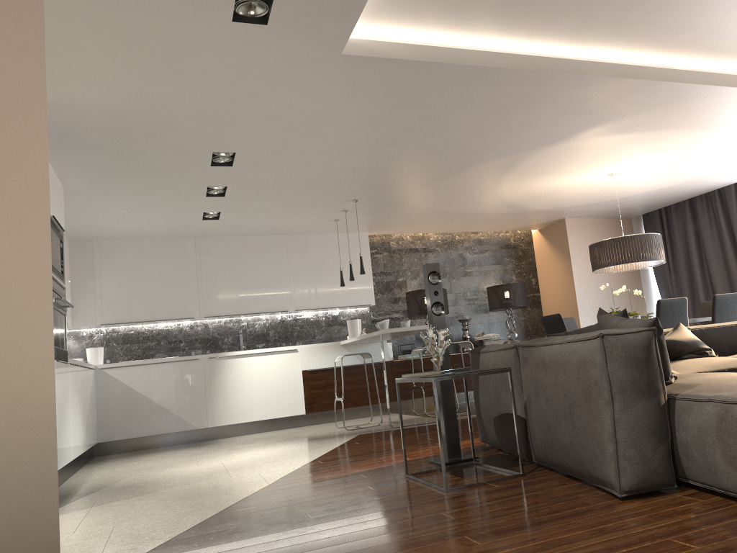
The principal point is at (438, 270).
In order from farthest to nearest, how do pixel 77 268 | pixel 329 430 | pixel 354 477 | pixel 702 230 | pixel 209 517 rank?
pixel 702 230
pixel 77 268
pixel 329 430
pixel 354 477
pixel 209 517

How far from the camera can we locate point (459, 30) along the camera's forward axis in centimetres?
403

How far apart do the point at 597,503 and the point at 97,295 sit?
682 cm

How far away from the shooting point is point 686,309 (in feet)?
20.0

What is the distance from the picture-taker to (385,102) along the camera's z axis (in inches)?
179

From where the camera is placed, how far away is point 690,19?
4.23 meters

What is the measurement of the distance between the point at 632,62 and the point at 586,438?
3183 mm

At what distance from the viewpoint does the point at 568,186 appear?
7.57 metres

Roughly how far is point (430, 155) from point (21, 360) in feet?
14.1

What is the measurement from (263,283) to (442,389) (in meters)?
4.83

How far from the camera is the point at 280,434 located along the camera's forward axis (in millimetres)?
7134

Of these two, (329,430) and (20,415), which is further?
(329,430)

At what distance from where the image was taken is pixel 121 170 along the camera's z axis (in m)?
5.32

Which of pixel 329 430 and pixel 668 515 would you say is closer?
pixel 668 515

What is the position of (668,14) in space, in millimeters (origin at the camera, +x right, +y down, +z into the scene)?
(1505, -1667, 4123)

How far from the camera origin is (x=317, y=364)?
7972 millimetres

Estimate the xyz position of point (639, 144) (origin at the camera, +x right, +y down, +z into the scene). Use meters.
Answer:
(1.98, -1.24, 6.23)

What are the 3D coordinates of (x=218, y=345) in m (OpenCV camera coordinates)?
(-2.85, 0.98, 8.21)

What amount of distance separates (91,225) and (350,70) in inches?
173

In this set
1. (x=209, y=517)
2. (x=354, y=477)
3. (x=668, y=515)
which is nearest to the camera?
(x=668, y=515)

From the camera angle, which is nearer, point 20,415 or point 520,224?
point 20,415

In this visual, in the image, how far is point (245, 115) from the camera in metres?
4.50

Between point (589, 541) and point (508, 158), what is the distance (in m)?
4.58
